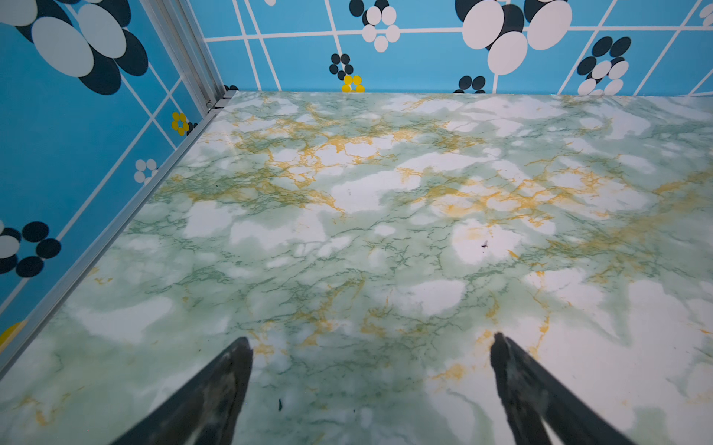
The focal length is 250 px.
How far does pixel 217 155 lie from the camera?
0.312 metres

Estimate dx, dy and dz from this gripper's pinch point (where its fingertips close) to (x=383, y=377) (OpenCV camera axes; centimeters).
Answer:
(1.2, 4.5, 5.9)

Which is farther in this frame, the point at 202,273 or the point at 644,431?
the point at 202,273

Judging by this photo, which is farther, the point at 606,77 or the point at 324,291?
the point at 606,77

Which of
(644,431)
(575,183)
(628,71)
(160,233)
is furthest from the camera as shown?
(628,71)

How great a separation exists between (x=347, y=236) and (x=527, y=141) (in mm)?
252

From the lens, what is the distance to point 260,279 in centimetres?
19.9

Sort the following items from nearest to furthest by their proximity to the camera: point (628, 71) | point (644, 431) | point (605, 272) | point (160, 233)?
point (644, 431)
point (605, 272)
point (160, 233)
point (628, 71)

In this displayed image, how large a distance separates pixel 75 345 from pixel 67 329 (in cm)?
1.8

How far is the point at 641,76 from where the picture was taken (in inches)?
14.43

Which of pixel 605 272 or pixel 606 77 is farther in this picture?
pixel 606 77

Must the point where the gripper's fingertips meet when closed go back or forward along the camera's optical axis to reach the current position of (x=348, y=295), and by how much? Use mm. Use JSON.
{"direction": "forward", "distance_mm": 93}

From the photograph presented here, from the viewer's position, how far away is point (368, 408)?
0.145 metres

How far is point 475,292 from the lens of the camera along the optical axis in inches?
7.35

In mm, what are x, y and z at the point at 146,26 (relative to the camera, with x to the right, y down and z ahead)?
(-277, -222, 316)

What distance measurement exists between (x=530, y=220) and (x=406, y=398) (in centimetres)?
17.7

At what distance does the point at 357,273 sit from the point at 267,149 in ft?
0.668

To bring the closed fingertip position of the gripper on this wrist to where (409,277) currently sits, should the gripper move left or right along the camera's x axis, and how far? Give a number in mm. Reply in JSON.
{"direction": "right", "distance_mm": 36}

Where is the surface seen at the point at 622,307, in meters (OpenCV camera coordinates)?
(0.183, 0.063, 0.176)

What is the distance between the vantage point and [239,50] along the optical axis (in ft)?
1.250

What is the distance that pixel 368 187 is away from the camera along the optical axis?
263 millimetres

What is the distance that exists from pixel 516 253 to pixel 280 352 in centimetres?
19.4

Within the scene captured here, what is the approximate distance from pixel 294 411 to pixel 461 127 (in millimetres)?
333

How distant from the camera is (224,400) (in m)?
0.078

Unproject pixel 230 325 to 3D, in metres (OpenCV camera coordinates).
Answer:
(-0.095, 0.075, 0.177)

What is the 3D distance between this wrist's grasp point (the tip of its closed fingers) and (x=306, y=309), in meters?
0.099

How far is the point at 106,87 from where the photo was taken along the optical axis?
0.273 metres
